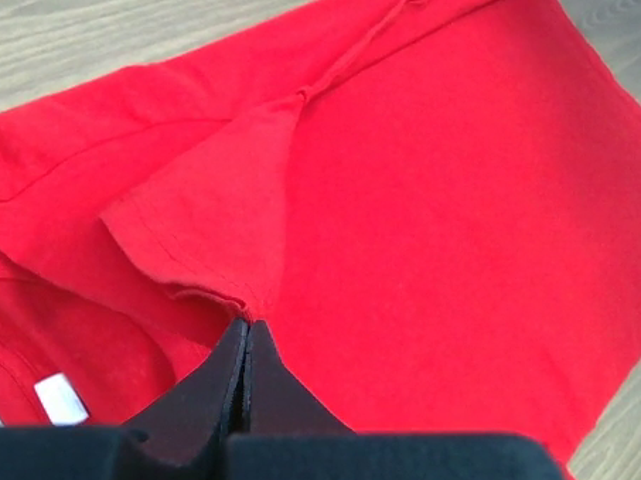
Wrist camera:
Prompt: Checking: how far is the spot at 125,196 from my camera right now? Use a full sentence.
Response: The depth of the spot at 125,196 is 29.7 centimetres.

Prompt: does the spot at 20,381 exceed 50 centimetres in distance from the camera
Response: no

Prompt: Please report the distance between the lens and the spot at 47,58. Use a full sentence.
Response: Looking through the camera, the spot at 47,58 is about 32.3 centimetres away.

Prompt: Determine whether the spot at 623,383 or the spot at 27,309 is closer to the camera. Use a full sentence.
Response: Depth-wise, of the spot at 623,383 and the spot at 27,309, the nearer is the spot at 27,309.

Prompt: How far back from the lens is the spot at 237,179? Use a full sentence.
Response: The distance between the camera and the spot at 237,179 comes out to 32.2 centimetres.

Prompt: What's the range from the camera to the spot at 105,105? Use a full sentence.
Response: The range from the camera to the spot at 105,105 is 32.2 centimetres.

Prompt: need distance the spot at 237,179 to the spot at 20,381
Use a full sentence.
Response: distance from the spot at 237,179 to the spot at 20,381 is roughly 15.8 centimetres

